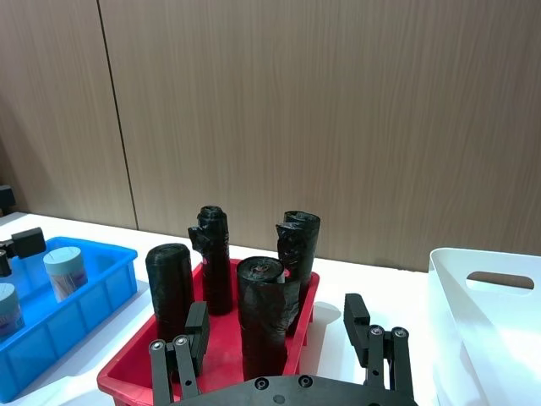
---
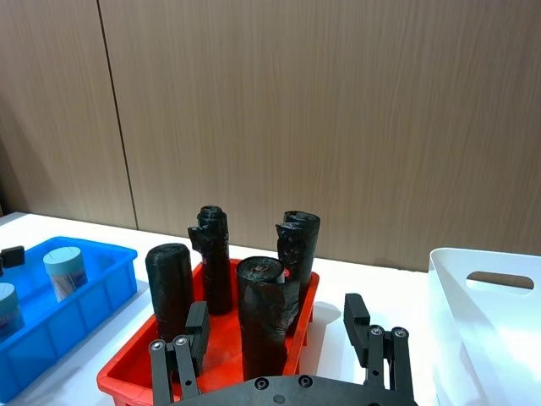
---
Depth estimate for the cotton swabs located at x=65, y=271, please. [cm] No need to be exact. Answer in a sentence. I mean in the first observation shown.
The cotton swabs located at x=65, y=271 are at a depth of 48 cm.
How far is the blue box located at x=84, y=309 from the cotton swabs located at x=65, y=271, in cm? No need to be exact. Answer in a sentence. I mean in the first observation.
The distance separating the blue box located at x=84, y=309 and the cotton swabs located at x=65, y=271 is roughly 8 cm.
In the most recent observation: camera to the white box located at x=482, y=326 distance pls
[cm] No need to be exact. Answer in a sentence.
The camera depth at the white box located at x=482, y=326 is 45 cm.
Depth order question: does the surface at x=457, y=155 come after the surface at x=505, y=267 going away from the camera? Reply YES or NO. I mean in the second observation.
YES
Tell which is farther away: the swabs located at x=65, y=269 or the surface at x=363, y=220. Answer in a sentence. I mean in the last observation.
Checking the swabs located at x=65, y=269 against the surface at x=363, y=220, the farther from the camera turns out to be the surface at x=363, y=220.
